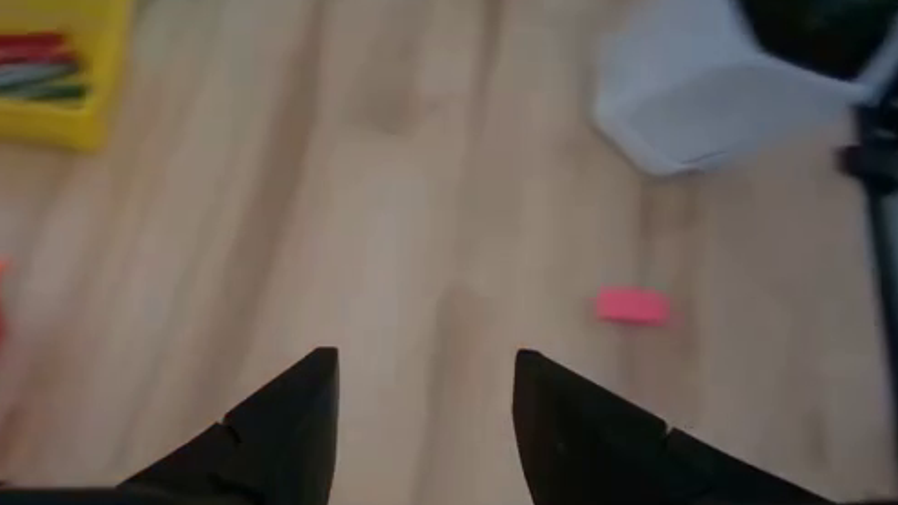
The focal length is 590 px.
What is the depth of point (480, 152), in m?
0.438
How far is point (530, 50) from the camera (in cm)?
48.1
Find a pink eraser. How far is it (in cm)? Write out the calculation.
Pixel: (626, 303)
Endpoints: (595, 301), (666, 309)
Size in the image = √((666 − 595)² + (309 − 301)²) = 71 px
True size ≈ 5.2 cm
Depth = focal length × true size / size in the image = 590 × 5.2 / 71 = 43.2 cm
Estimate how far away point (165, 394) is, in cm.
34.0
